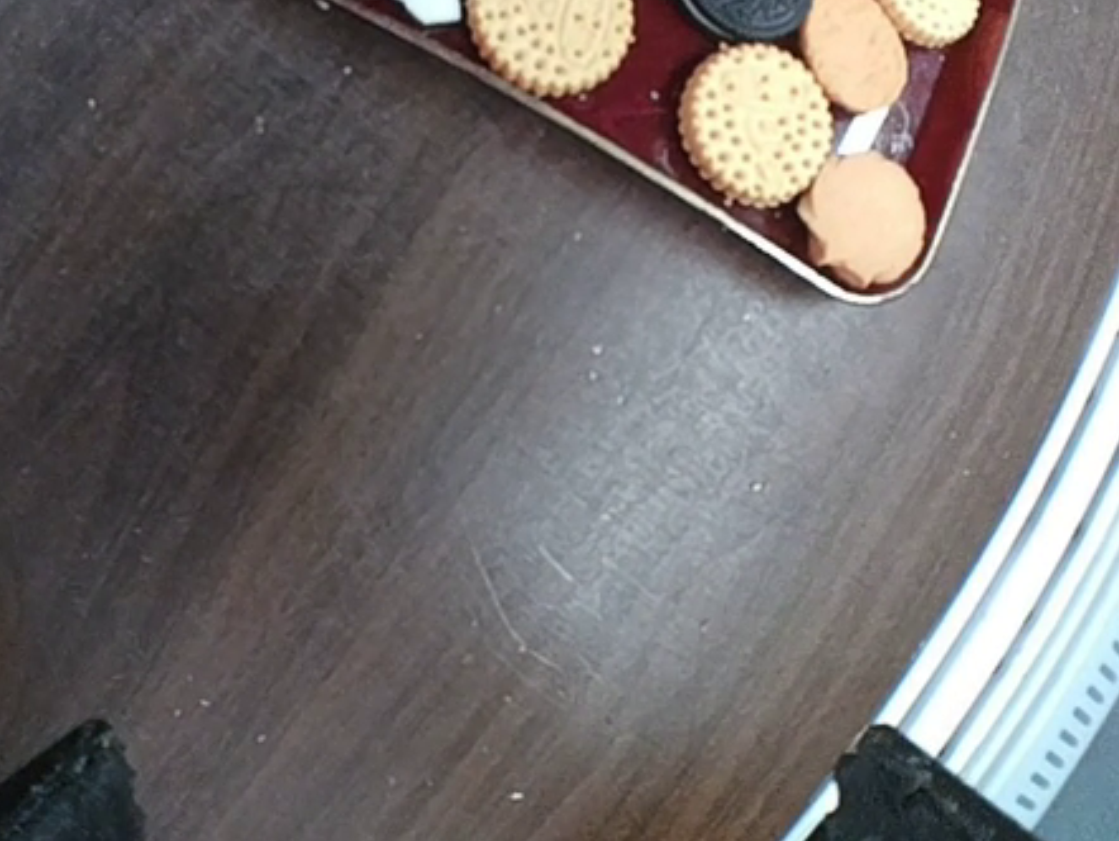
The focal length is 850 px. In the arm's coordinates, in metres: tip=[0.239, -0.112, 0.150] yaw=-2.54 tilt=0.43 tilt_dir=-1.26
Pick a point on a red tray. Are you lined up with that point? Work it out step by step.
Red tray: pixel (626, 117)
Going straight down, the gripper lands at: (419, 528)
Offset right in the image ≈ 0.059 m
Offset up in the image ≈ 0.117 m
Image right, in the arm's axes = (cos(yaw), sin(yaw)) = (cos(-2.54), sin(-2.54)) = (-0.824, -0.566)
Image up, in the arm's axes = (-sin(yaw), cos(yaw)) = (0.566, -0.824)
Move = offset right · image right + offset up · image up = 0.059 · (-0.824, -0.566) + 0.117 · (0.566, -0.824) = (0.018, -0.130) m
Target = tip + move = (0.239, -0.112) + (0.018, -0.130) = (0.257, -0.242) m
Distance to move = √(0.018² + (-0.130)²) = 0.131 m
Lined up (within 0.02 m)? 0.131 ≥ 0.02, so no
